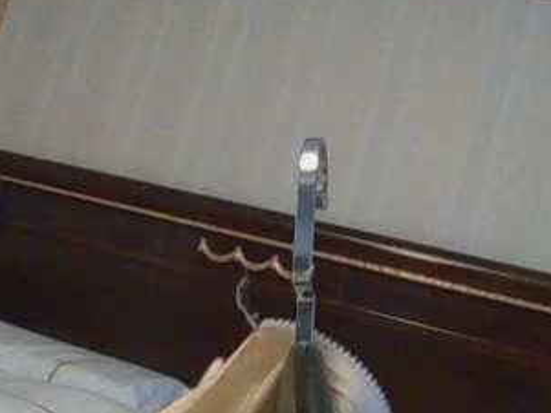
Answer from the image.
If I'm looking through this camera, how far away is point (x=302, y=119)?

Estimated at 2.11 meters.

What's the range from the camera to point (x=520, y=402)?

Somewhere near 1.70 meters.

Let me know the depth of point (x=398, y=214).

Roughly 1.96 meters.

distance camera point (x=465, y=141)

1.96 meters from the camera.

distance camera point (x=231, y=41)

Somewhere near 2.24 meters.

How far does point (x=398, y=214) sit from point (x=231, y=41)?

roughly 0.75 meters

